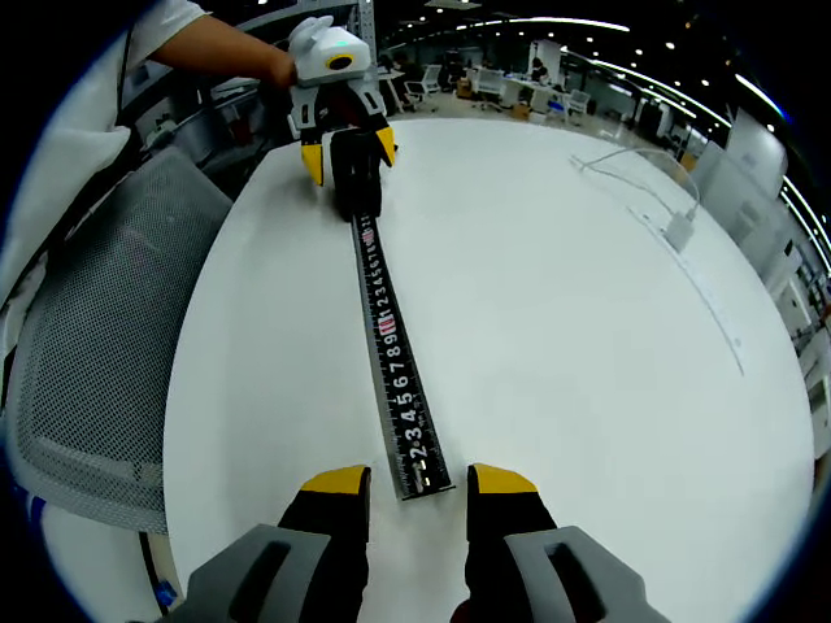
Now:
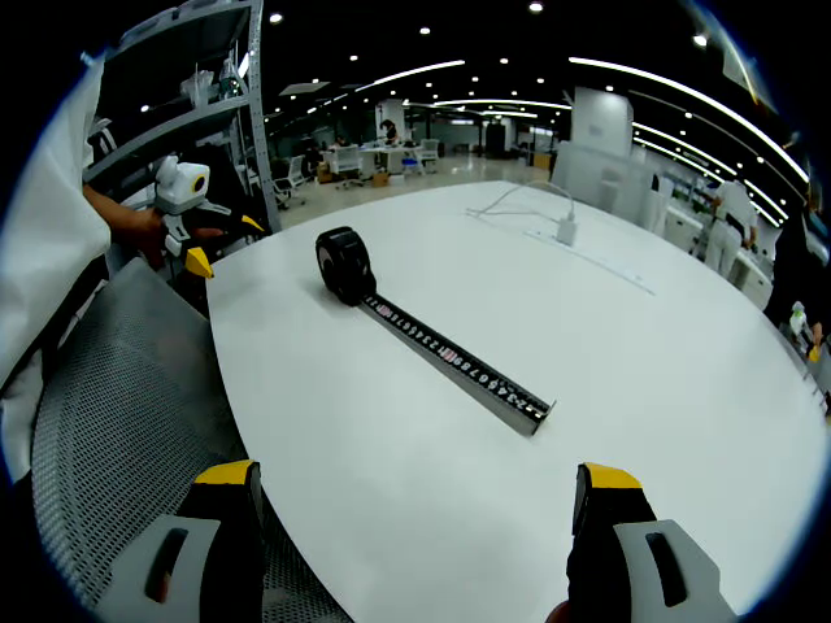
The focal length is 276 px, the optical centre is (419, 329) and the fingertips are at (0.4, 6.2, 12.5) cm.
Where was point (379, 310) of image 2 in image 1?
[364, 234]
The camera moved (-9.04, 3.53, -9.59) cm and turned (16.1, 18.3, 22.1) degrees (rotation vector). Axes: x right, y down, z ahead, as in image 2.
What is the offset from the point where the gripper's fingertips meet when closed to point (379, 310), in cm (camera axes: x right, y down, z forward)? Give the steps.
Match in image 1: (364, 234)
Lens distortion: small
Corrected for the turn = (364, 234) rotated by (-16.1, -18.3, -22.1) degrees = (248, 354)
Shift in x = 248 − 379 = -131 px
Pixels from centre = 248 − 419 = -171 px
Depth = (focal length × move right − pixels from centre × move ahead) / shift = (276 × (-9.04) − (-171) × (-9.59)) / (-131) = (-2495.04 − 1639.89) / (-131) = -4134.93 / (-131) = 31.6 cm
Right of the camera = (x − centre x) × depth / focal length = (379 − 419) × 31.6 / 276 = -4.6 cm
Down from the camera = (y − centre y) × depth / focal length = (310 − 329) × 31.6 / 276 = -2.2 cm
From the fingertips = (right, down, depth) − fingertips = (-4.6, -2.2, 31.6) − (0.4, 6.2, 12.5) = (-5.0, -8.4, 19.1) cm
Between the fingers? no
